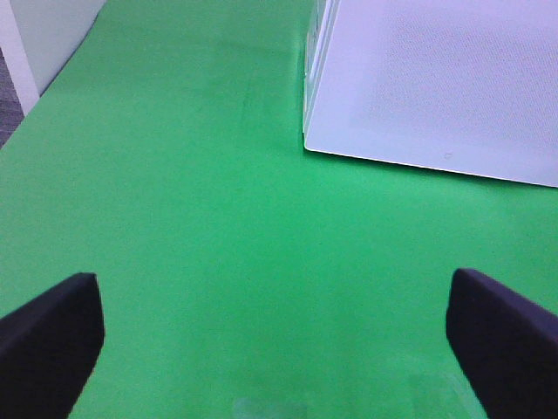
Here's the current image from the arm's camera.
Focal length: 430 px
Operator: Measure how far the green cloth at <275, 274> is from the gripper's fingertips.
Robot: The fingertips are 303 mm from the green cloth at <275, 274>.
